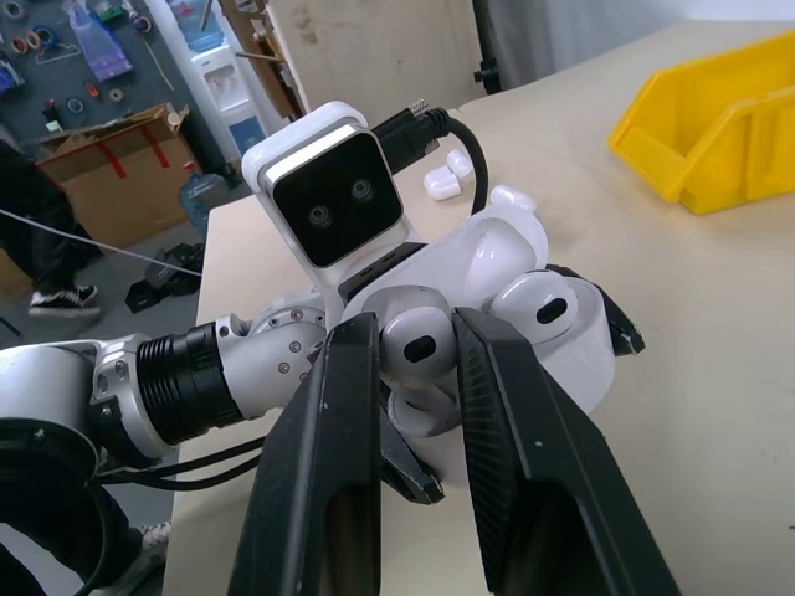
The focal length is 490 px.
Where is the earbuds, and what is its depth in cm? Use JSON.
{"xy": [415, 353], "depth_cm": 10.0}
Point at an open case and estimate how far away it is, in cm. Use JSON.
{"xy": [565, 353], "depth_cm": 12.7}
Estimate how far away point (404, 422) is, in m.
0.12
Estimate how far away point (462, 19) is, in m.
1.05
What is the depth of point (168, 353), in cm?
25.2
